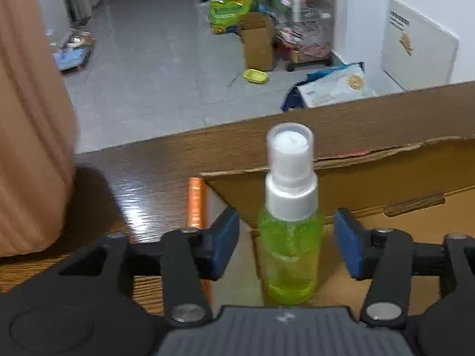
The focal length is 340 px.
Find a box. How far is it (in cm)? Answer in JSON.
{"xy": [255, 27], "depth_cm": 197.3}
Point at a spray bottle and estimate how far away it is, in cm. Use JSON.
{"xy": [290, 222], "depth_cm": 14.5}
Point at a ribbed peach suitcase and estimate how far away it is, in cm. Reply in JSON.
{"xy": [3, 130], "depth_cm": 15.0}
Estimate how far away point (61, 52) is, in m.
2.14
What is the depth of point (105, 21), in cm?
295.6
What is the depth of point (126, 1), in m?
3.44
